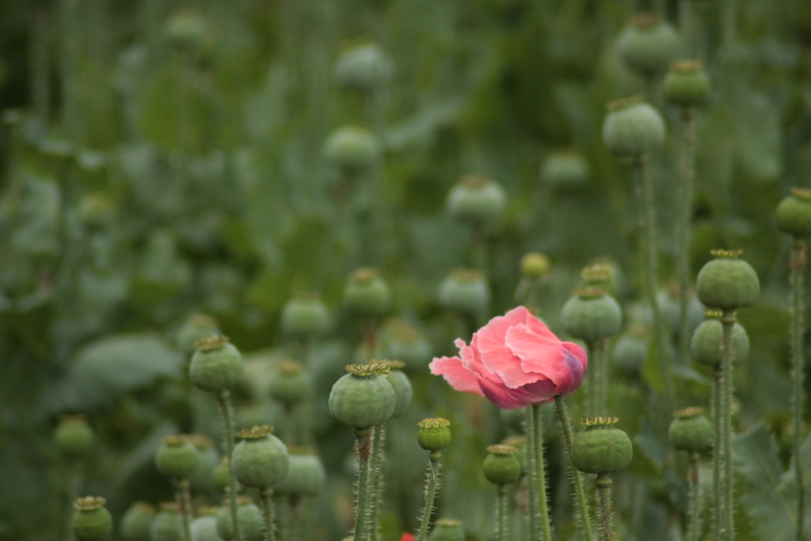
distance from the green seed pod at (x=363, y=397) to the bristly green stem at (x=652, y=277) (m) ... 0.328
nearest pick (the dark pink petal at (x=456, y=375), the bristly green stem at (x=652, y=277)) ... dark pink petal
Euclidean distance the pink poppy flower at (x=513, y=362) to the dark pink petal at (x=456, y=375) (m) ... 0.066
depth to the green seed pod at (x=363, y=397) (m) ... 0.804
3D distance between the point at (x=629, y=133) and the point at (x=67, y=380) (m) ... 0.619
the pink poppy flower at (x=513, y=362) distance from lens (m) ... 0.821
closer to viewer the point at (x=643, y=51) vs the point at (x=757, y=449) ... point at (x=757, y=449)
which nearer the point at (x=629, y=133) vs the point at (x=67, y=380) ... point at (x=629, y=133)
